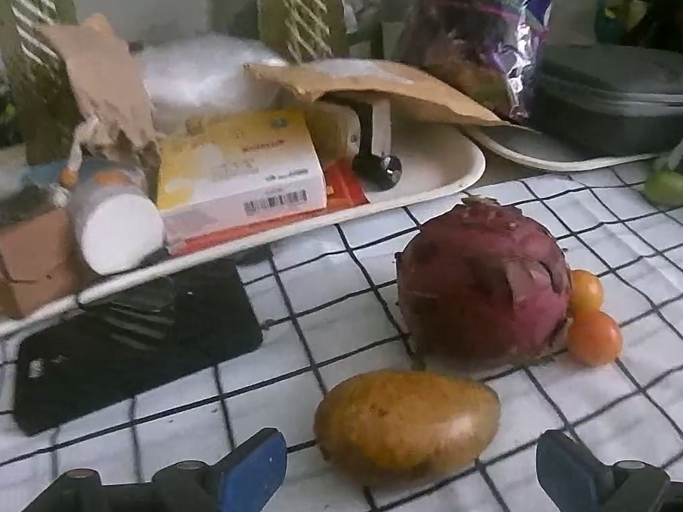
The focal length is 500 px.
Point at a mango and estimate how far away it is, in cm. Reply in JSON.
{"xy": [408, 424], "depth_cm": 18.0}
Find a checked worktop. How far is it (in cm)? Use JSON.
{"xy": [653, 441], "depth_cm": 21.0}
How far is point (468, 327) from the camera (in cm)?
20.3
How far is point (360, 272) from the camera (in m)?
0.288
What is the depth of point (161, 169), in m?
0.310
